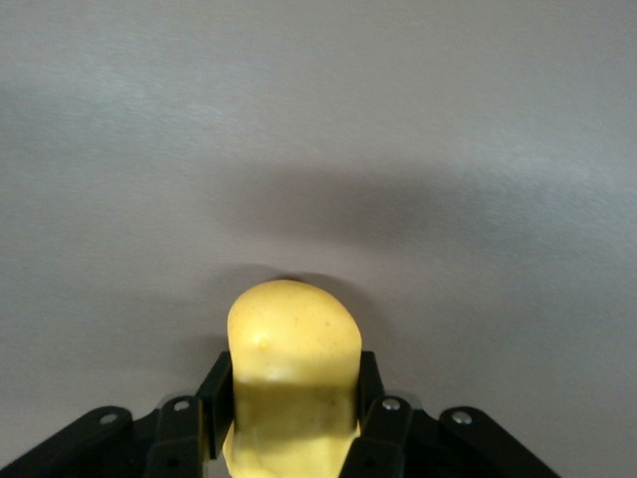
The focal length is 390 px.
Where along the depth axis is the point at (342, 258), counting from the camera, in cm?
16.6
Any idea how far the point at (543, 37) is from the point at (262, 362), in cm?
16.1
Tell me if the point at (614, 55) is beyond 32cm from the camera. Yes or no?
no
